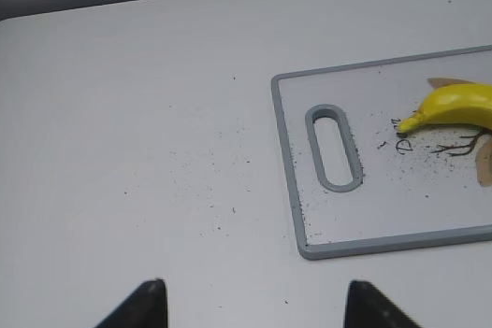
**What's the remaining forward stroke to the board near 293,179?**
29.4 cm from the fingertips.

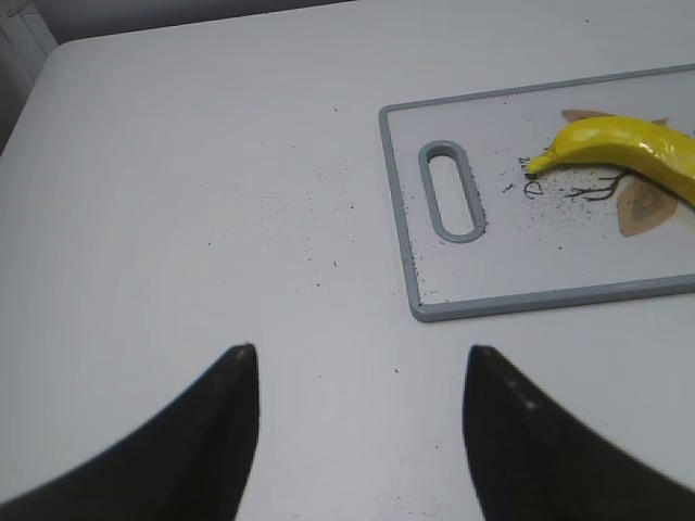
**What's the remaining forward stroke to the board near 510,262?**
25.6 cm from the fingertips.

